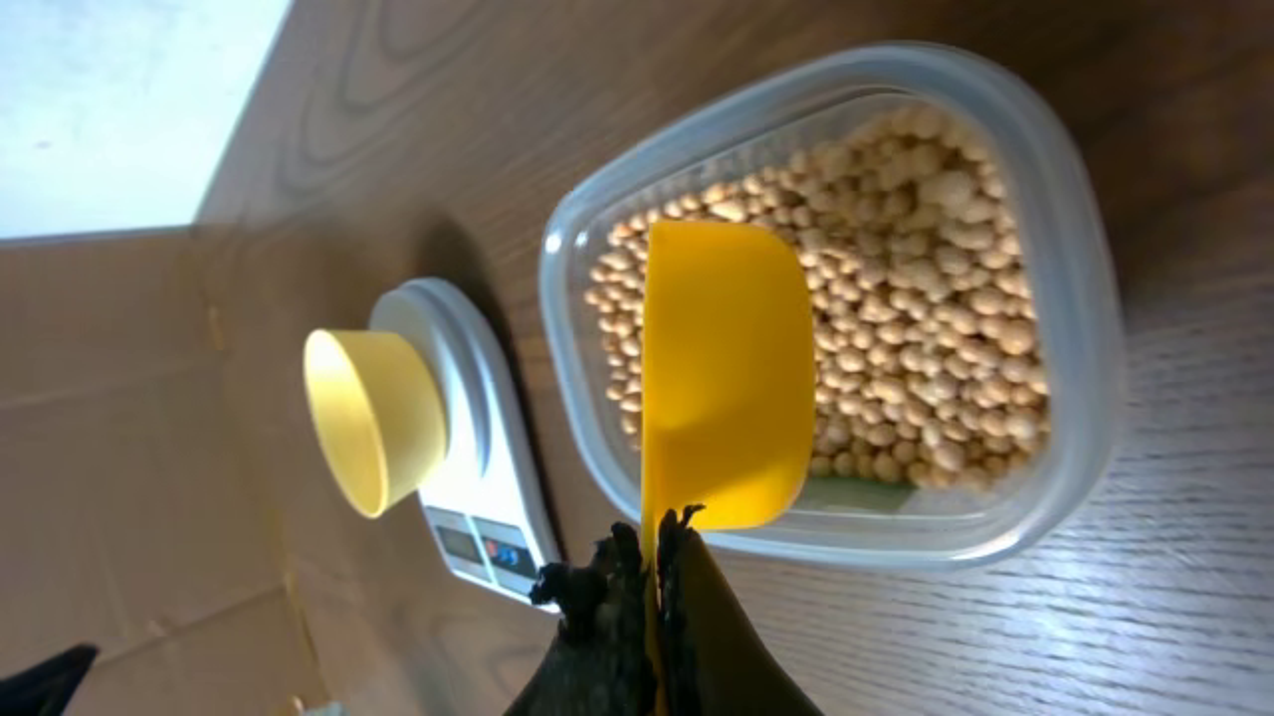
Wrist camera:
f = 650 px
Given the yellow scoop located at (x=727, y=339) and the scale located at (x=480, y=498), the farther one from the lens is the scale.
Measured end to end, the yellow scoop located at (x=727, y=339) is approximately 6 cm.
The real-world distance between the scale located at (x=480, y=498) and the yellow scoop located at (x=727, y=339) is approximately 34 cm.
